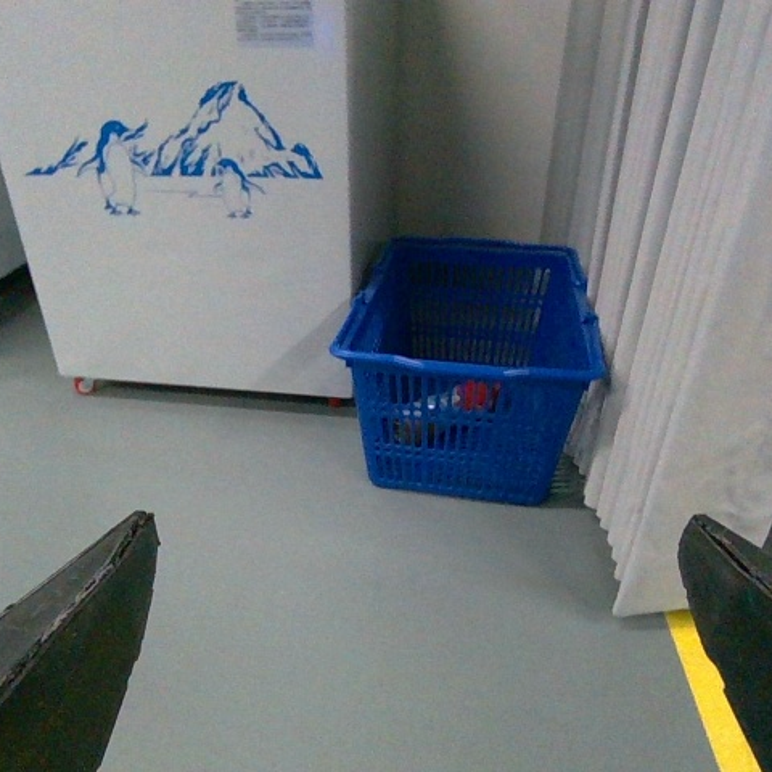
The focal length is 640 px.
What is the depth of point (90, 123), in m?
0.855
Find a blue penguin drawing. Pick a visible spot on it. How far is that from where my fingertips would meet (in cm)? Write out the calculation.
Where the fingertips would meet: at (411, 537), depth: about 10.0 cm
Blue penguin drawing: at (234, 185), depth: about 86.9 cm
Ahead = object depth - fingertip depth = 86.9 - 10.0 = 76.9 cm
Right of the fingertips: about -18.1 cm
Down from the fingertips: about -30.5 cm
Straight-line distance = sqrt(ahead^2 + right^2 + down^2) = sqrt(76.9^2 + (-18.1)^2 + (-30.5)^2) = 84.7 cm
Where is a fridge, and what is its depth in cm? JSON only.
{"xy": [193, 148], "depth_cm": 85.1}
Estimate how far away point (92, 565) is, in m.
0.084
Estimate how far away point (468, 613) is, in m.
0.756
